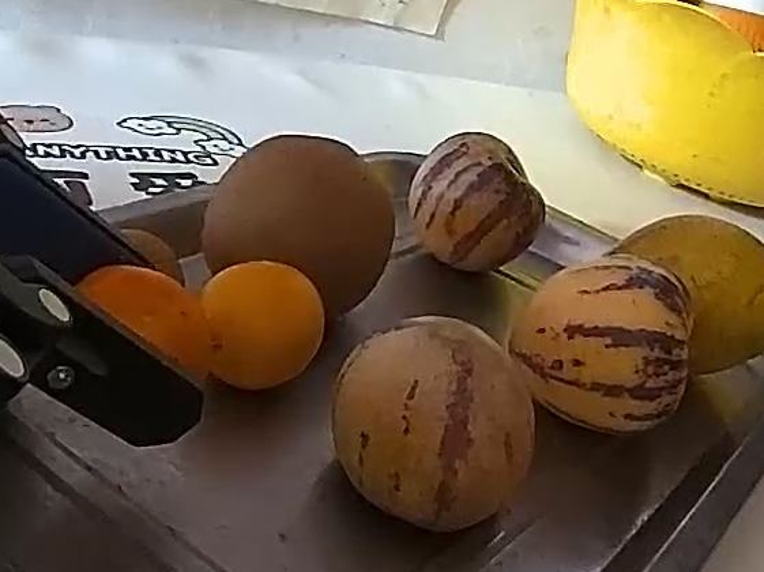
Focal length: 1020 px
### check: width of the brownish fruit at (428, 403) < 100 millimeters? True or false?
True

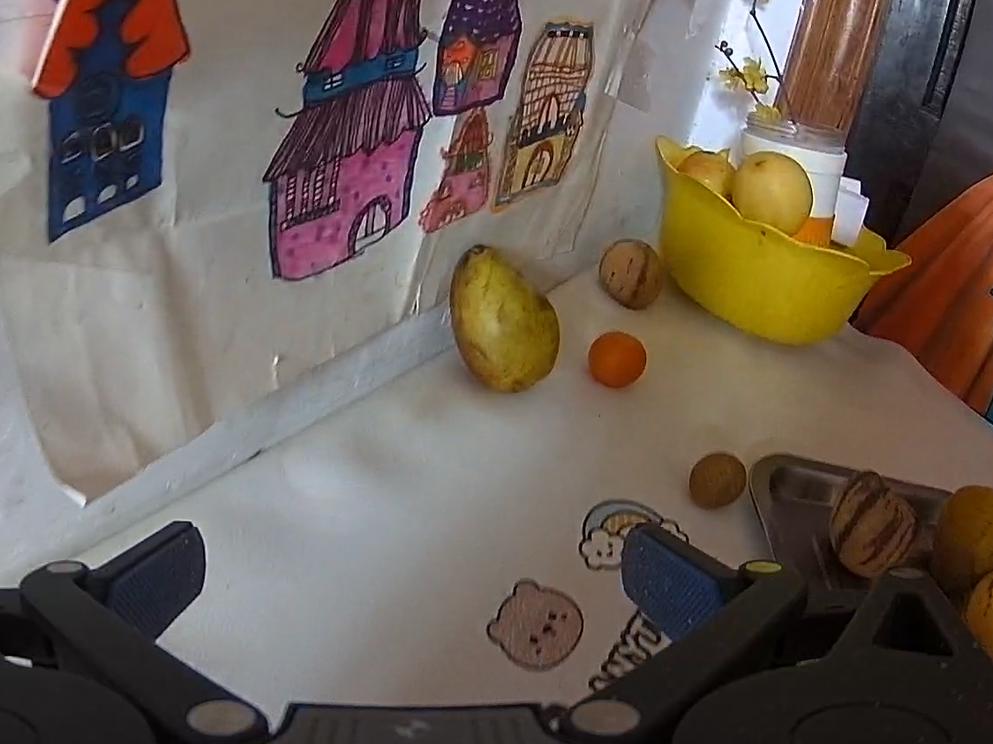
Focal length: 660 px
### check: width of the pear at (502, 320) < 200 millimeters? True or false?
True

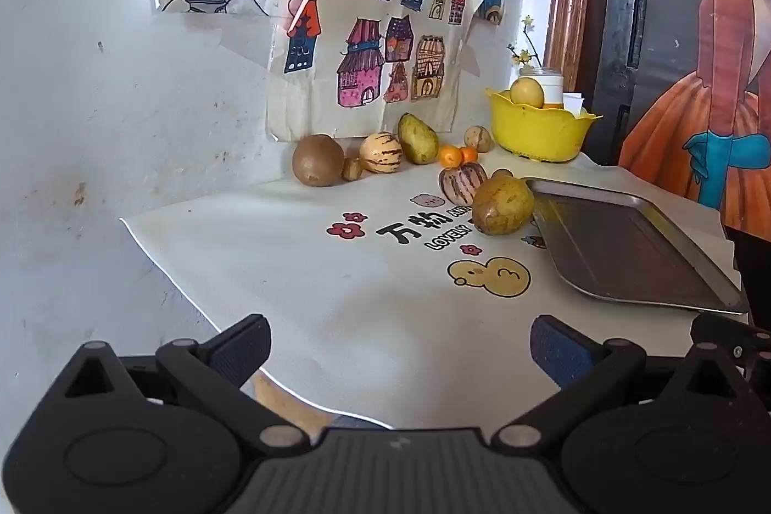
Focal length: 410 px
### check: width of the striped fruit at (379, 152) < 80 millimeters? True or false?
True

